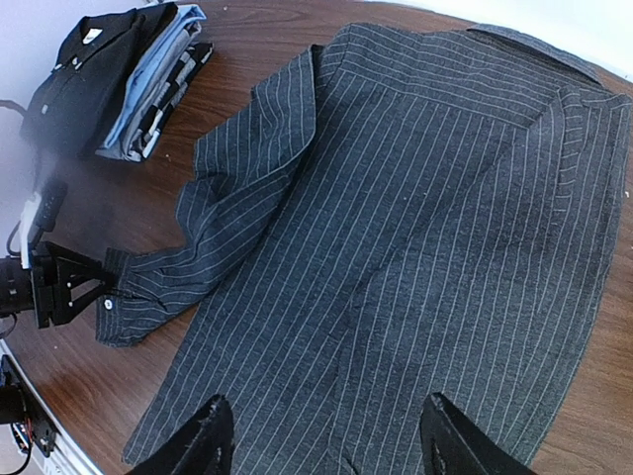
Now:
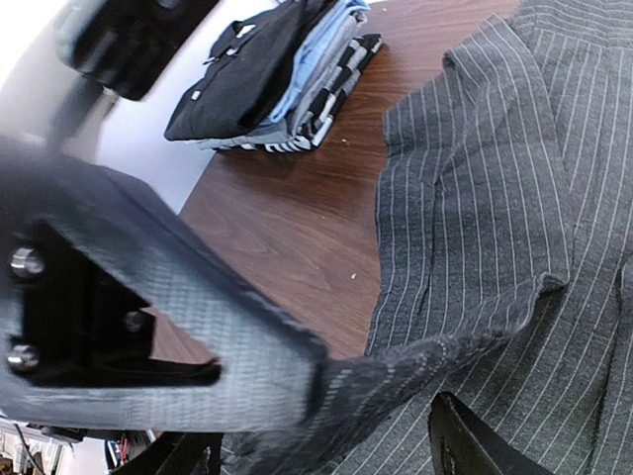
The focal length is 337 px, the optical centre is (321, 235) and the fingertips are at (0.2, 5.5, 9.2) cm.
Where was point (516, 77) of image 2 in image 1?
[294, 128]
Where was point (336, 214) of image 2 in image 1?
[159, 226]
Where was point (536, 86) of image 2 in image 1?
[307, 136]
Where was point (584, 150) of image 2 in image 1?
[346, 194]
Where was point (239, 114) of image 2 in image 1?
[79, 144]
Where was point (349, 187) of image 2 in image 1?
[169, 203]
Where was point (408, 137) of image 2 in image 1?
[212, 166]
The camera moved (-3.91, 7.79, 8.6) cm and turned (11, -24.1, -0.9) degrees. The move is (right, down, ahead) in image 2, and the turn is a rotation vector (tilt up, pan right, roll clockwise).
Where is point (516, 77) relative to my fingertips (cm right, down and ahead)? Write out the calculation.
Same point in image 1: (294, 128)
Lens distortion: too large to triangulate
Estimated depth ≈ 19.1 cm
Right of the camera ≈ 13.8 cm
Down from the camera ≈ -11.1 cm
Offset = (right, down, depth) - fingertips = (13.8, -11.1, 19.1) - (0.2, 5.5, 9.2) = (13.6, -16.6, 9.9) cm
Would the fingertips close on that exact spot? no
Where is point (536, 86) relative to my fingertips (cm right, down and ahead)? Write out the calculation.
Same point in image 1: (307, 136)
Lens distortion: too large to triangulate
Estimated depth ≈ 18.7 cm
Right of the camera ≈ 15.2 cm
Down from the camera ≈ -10.5 cm
Offset = (right, down, depth) - fingertips = (15.2, -10.5, 18.7) - (0.2, 5.5, 9.2) = (15.0, -16.0, 9.5) cm
Would the fingertips close on that exact spot? no
